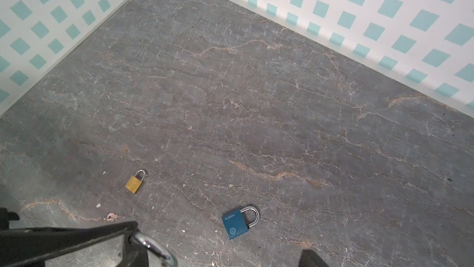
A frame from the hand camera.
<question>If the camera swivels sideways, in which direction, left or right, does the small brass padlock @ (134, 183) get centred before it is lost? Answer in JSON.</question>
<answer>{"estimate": "left"}</answer>
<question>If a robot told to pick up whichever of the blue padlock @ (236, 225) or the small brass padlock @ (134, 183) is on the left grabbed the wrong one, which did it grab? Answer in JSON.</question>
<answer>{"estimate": "the blue padlock"}</answer>
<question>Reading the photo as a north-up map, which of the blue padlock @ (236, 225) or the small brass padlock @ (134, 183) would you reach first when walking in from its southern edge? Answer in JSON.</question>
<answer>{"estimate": "the blue padlock"}</answer>
